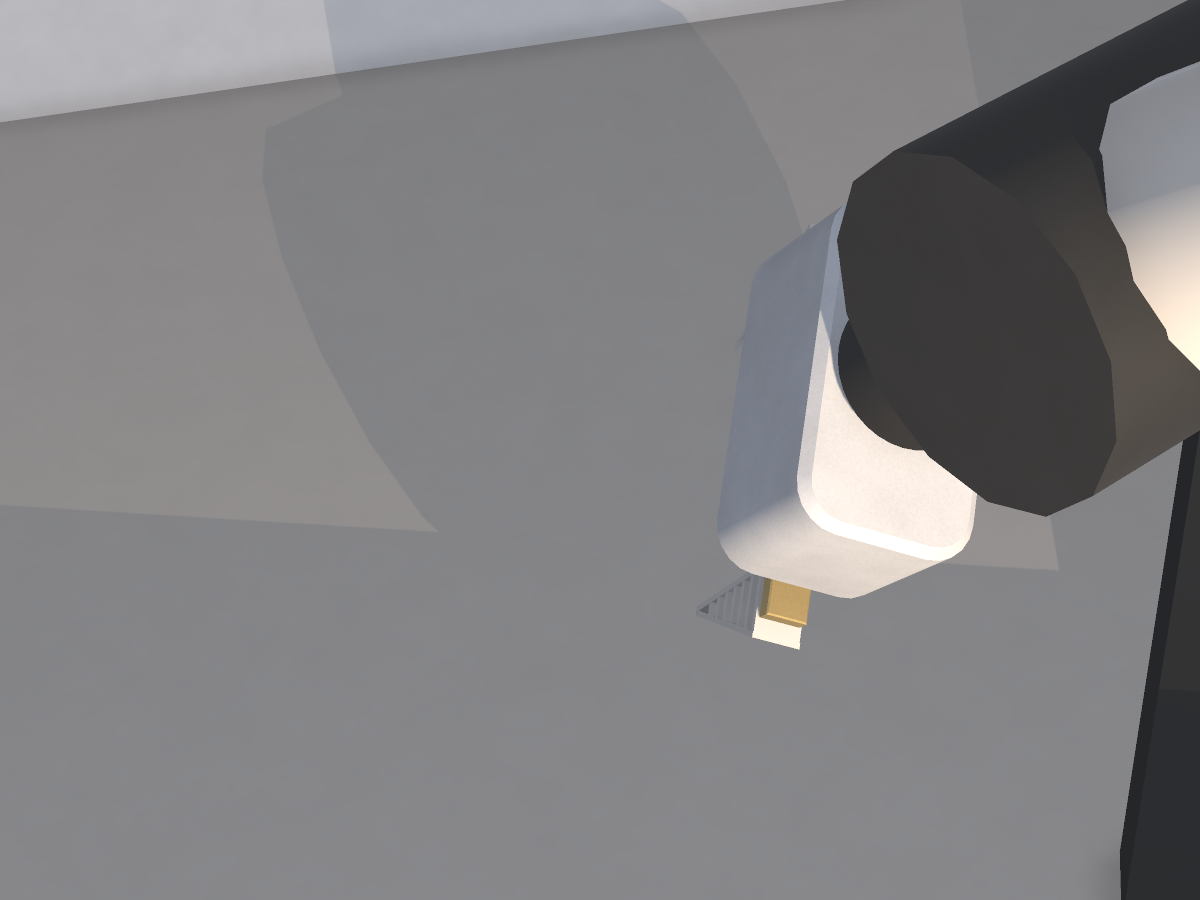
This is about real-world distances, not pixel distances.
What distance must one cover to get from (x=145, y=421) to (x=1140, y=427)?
7.562 feet

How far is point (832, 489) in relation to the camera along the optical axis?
0.779m

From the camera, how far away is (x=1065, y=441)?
658mm

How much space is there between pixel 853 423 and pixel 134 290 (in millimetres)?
2330

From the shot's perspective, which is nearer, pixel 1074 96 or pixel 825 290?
pixel 1074 96

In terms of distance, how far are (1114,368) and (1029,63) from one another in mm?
2746

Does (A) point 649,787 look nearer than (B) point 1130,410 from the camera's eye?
No

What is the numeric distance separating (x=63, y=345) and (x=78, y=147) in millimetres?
370

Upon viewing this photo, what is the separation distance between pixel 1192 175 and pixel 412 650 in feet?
6.696

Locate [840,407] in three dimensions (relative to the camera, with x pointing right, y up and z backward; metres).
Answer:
(0.070, 0.012, -0.787)

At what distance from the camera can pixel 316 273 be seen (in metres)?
3.046

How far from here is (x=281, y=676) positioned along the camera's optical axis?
2589mm

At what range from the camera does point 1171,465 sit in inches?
109.08

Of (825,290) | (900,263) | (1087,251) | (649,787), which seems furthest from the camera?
(649,787)

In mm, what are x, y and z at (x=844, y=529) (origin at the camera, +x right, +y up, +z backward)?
(70, -23, -779)

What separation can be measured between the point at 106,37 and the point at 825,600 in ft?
3.897

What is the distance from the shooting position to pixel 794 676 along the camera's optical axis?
2570mm

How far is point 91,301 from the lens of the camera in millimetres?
3021

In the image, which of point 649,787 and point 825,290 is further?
point 649,787

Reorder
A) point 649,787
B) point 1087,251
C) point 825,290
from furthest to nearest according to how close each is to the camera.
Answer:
1. point 649,787
2. point 825,290
3. point 1087,251

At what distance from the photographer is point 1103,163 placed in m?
0.643

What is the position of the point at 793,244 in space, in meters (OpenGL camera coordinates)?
(0.059, 0.063, -0.832)

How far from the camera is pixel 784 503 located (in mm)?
787
